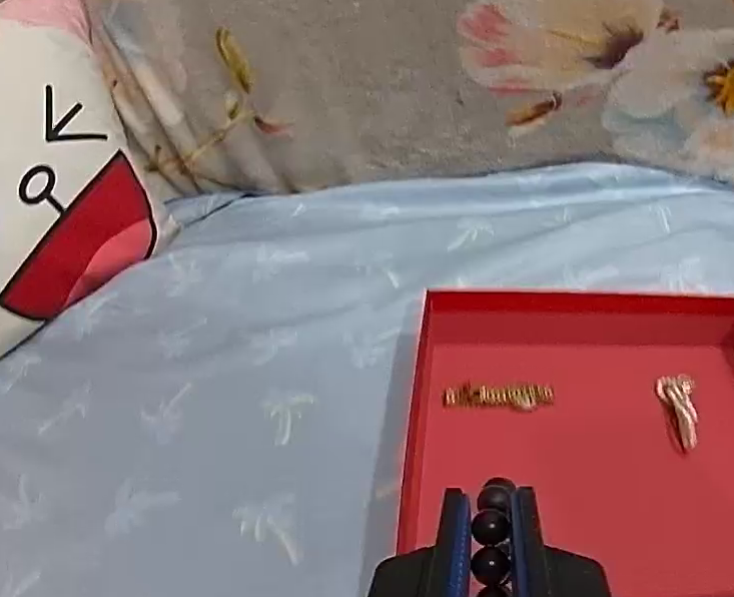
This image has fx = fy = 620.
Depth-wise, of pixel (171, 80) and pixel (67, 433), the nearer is pixel (67, 433).
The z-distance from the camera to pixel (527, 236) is 20.6 inches.
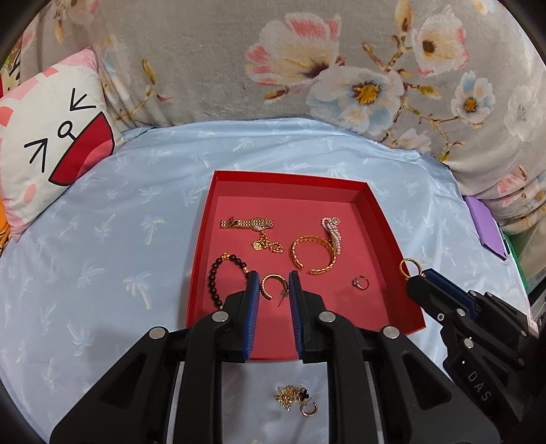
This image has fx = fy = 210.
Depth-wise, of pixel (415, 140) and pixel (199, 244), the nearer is pixel (199, 244).
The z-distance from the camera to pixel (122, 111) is 15.3 inches.
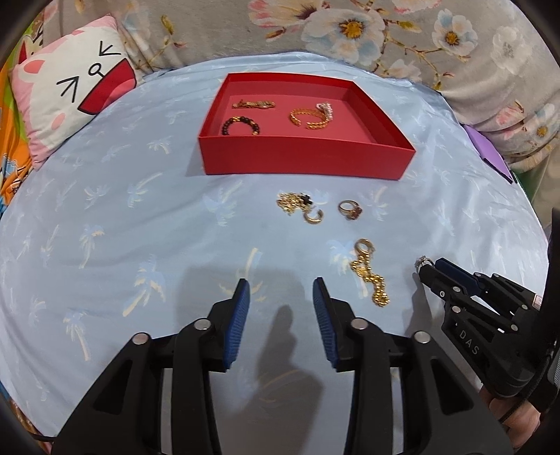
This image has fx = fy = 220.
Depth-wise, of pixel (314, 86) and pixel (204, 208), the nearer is pixel (204, 208).
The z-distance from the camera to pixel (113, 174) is 8.6 inches.
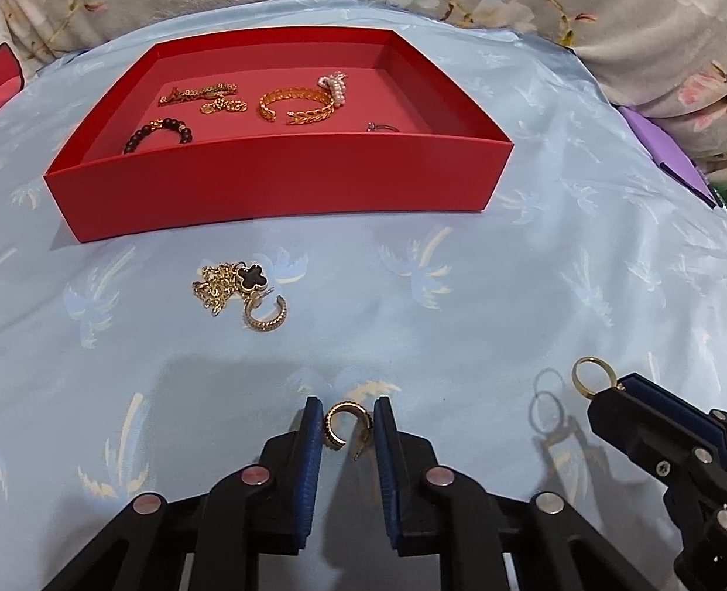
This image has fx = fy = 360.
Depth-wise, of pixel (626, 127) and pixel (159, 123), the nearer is pixel (159, 123).
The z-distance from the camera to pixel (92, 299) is 5.4 inches.
